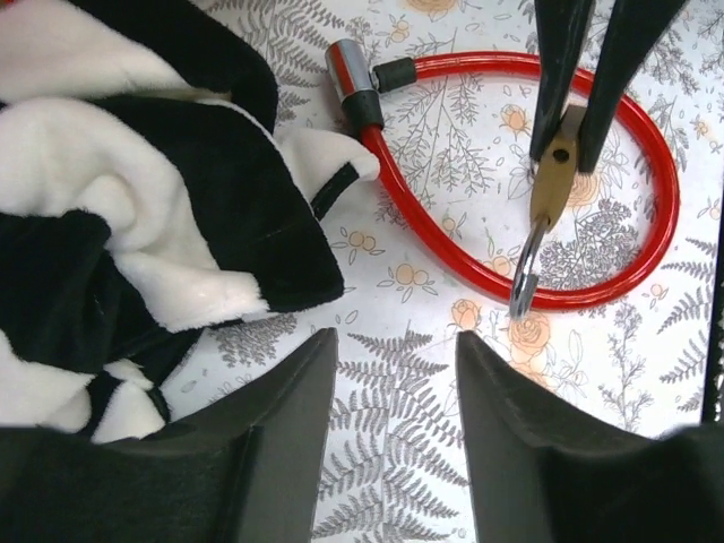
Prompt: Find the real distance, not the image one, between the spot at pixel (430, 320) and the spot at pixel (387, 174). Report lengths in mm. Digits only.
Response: 92

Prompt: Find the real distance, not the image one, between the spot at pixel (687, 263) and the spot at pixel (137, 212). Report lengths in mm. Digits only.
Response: 320

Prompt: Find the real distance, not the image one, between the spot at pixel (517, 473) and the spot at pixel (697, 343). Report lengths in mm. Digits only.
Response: 284

